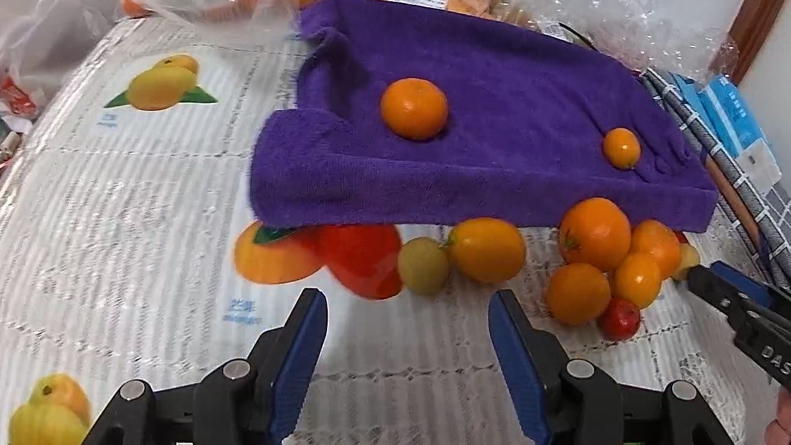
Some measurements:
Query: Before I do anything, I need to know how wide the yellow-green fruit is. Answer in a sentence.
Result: A grasp on the yellow-green fruit requires a jaw opening of about 23 millimeters.
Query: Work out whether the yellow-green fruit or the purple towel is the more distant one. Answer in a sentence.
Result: Of the yellow-green fruit and the purple towel, the one with the larger depth is the purple towel.
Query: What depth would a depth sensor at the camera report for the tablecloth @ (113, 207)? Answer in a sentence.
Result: Along the camera's viewing axis, the tablecloth is 154 millimeters out.
